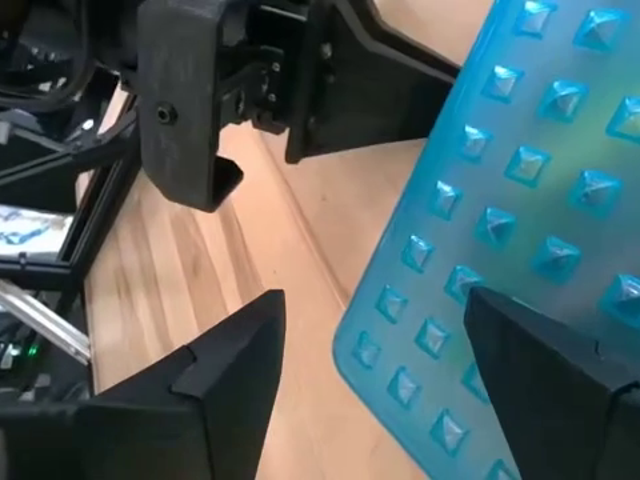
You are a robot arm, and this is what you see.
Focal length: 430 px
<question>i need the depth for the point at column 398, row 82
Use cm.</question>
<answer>14.9</answer>
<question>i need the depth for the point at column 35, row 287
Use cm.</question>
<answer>53.7</answer>
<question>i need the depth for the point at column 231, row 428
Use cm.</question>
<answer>6.8</answer>
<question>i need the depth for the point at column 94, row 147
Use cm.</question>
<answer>44.6</answer>
